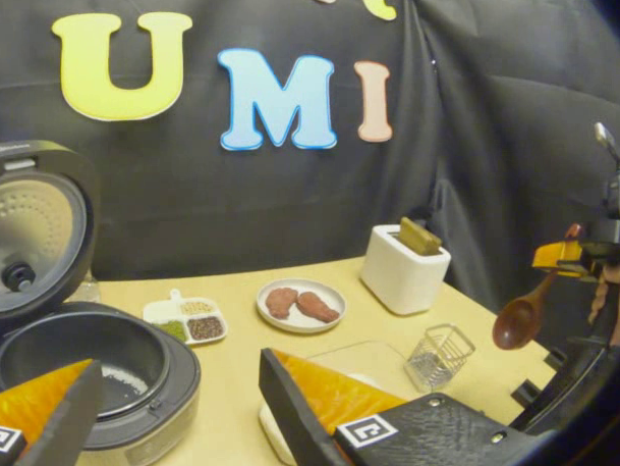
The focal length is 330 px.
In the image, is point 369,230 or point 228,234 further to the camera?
point 369,230

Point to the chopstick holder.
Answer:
(439, 356)

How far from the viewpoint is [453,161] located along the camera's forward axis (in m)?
1.256

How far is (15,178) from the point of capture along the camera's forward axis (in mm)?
208

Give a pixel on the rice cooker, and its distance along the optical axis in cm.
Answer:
[159, 412], 25.5 cm

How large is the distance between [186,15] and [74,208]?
67.6 centimetres

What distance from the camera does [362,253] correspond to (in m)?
1.267

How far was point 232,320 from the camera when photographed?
0.659 metres

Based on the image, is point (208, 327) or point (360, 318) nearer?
point (208, 327)

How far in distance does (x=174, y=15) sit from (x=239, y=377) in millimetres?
930

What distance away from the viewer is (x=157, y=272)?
806 millimetres

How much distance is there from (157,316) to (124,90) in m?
0.594

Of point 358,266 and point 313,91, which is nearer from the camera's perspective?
point 313,91

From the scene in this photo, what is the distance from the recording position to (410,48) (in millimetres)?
1115

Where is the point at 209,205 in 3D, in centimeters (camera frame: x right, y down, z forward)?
(-26.6, -8.3, 82.9)

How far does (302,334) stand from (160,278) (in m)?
0.439

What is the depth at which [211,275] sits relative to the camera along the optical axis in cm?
90.9

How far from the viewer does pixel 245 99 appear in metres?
0.792

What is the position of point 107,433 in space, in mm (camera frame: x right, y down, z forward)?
(-159, 227, 210)
